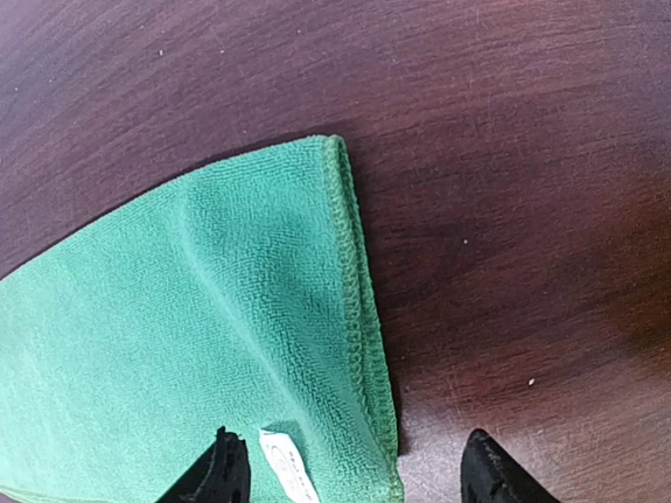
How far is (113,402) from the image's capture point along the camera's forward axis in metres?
0.16

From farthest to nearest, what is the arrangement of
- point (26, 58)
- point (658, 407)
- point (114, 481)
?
point (26, 58) → point (114, 481) → point (658, 407)

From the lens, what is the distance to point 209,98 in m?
0.16

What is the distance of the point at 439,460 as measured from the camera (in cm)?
12.9

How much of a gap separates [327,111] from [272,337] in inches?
3.32

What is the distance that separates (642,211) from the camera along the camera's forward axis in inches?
4.40

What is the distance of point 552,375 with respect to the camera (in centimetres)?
11.9

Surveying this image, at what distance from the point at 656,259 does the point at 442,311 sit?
8.3 cm

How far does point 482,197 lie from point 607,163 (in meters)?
0.05

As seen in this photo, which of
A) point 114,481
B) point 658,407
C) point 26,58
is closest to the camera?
point 658,407

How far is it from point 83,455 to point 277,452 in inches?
5.03

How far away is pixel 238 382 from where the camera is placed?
0.462ft

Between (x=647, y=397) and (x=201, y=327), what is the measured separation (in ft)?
0.57

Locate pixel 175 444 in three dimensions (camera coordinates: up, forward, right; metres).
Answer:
(-0.083, 0.148, -0.069)

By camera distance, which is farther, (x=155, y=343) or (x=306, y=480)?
(x=155, y=343)

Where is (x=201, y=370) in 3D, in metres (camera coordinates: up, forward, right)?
(-0.047, 0.145, -0.053)

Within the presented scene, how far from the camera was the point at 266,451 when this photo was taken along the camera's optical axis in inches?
5.35

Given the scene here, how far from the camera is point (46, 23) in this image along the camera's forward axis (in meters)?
0.20

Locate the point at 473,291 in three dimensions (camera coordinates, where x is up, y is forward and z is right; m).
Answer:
(-0.014, 0.128, 0.046)

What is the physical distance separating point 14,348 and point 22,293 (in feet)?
0.12

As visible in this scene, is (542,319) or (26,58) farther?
(26,58)

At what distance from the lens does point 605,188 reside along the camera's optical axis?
0.12m

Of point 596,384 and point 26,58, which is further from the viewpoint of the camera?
point 26,58
